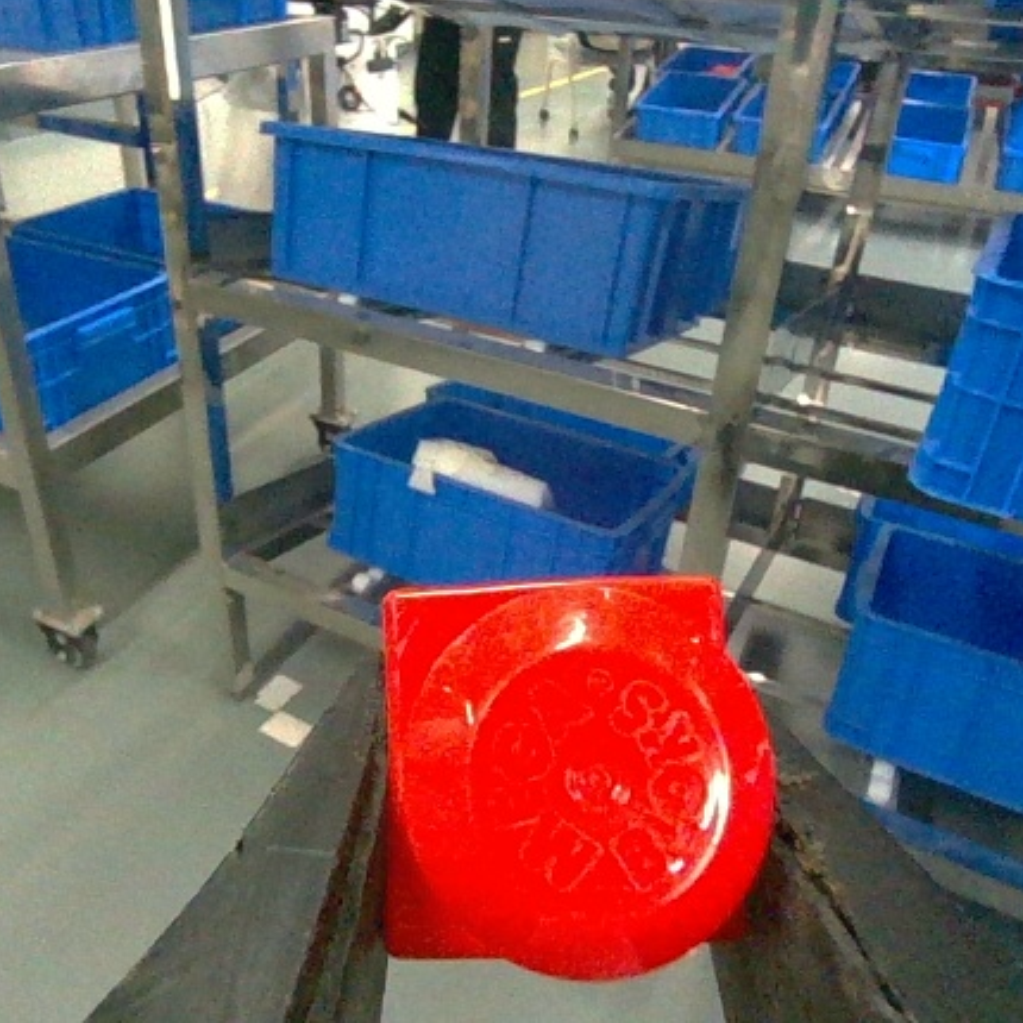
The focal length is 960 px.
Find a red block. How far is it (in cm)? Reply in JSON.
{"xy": [579, 774], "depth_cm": 7.0}
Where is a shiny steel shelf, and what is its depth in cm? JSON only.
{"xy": [462, 346], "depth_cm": 96.9}
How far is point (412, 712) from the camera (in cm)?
7.5
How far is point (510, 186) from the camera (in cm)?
94.4
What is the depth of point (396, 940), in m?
0.067
